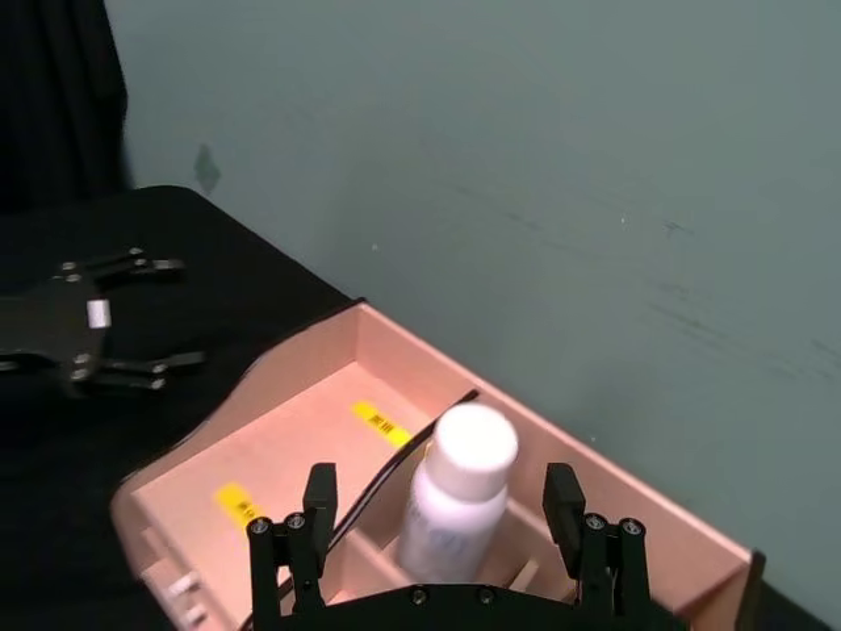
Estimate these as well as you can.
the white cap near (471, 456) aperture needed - 3cm
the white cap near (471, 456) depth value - 21cm
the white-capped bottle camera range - 21cm
